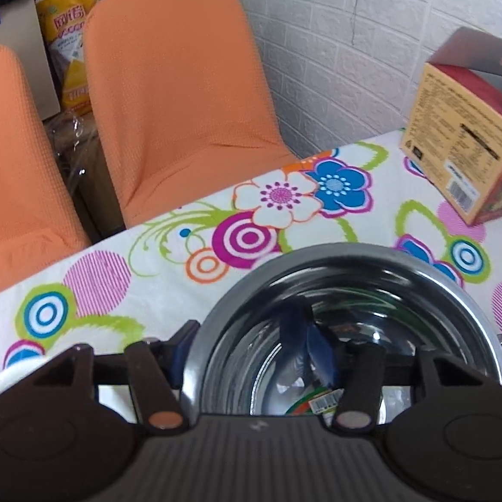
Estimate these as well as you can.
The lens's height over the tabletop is 18.9cm.
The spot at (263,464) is 12.7cm above the tabletop.
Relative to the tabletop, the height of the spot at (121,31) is 6.5cm.
